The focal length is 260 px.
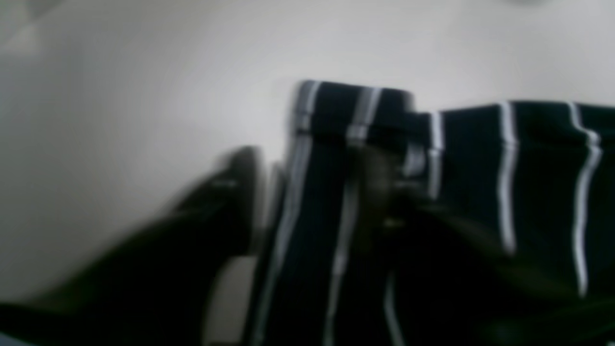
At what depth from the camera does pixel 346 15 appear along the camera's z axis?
0.413 feet

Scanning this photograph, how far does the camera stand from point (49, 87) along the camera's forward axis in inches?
6.45

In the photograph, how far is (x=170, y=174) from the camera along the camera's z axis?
135mm

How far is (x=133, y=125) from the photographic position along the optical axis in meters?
0.144

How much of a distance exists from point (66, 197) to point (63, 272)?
4.2 centimetres

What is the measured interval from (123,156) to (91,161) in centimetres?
2.3

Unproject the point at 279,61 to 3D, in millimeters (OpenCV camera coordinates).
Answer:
(-17, -57, 131)

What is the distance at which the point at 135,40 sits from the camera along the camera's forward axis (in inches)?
5.98

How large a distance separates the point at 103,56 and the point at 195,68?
6.7 centimetres

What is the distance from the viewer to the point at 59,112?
159 mm

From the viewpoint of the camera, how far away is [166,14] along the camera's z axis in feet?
0.490

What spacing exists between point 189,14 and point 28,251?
0.168 metres

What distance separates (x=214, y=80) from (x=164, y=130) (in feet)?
0.125

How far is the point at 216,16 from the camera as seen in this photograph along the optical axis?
142 millimetres

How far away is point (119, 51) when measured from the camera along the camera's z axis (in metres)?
0.154

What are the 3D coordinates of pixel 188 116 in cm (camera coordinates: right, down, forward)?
(-6.5, -3.1, 13.7)

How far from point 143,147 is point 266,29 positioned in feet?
0.298

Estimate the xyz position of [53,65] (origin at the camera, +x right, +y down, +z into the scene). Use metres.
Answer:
(-0.169, -0.072, 0.166)
